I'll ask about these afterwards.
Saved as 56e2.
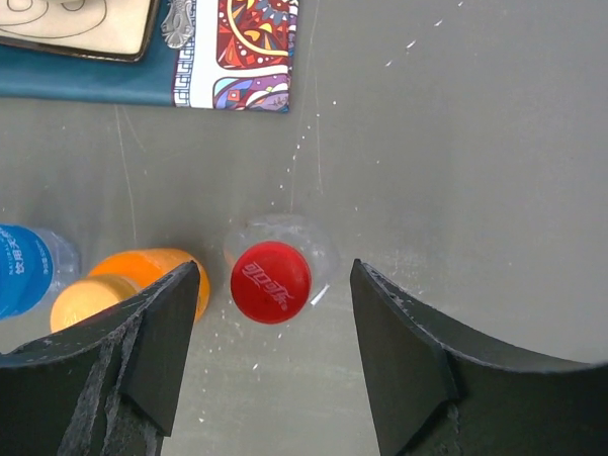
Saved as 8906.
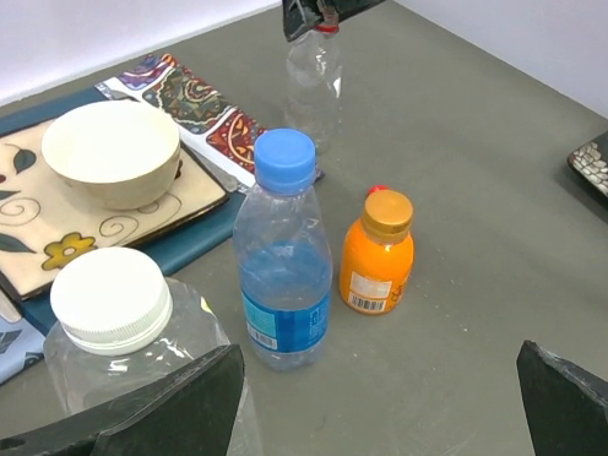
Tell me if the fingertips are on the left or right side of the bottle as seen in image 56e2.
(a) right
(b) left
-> (a)
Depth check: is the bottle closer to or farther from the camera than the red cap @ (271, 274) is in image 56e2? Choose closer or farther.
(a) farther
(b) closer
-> (a)
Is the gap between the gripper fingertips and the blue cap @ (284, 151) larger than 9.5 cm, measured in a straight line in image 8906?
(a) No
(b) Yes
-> (b)
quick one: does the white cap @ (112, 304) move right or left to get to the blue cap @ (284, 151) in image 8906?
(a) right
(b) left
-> (a)
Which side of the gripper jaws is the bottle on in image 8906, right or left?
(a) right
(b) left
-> (b)
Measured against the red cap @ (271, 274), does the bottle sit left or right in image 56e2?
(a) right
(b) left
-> (b)
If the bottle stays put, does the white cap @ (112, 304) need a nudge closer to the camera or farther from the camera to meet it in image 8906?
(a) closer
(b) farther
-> (b)
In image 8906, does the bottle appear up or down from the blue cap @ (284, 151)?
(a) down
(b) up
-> (a)
